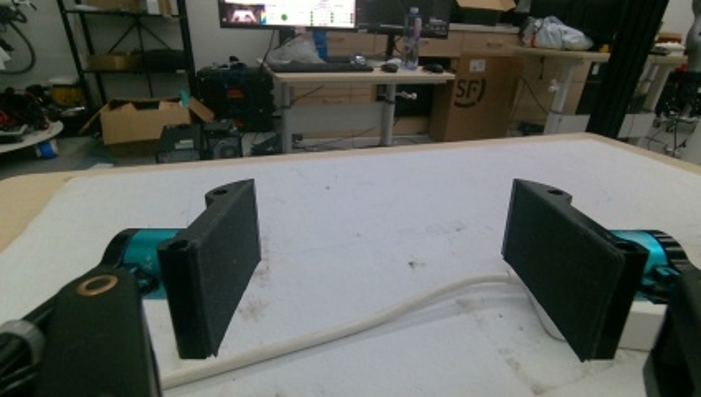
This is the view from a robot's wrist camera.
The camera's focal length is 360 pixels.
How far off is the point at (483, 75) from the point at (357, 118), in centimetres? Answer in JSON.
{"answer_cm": 109.7}
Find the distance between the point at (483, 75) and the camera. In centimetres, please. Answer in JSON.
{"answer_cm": 257.1}
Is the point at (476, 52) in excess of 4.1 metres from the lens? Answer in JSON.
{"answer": false}
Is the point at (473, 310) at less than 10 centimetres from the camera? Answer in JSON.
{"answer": false}
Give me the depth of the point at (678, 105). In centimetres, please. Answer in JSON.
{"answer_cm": 243.3}
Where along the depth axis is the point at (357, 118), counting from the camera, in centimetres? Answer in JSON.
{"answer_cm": 212.3}
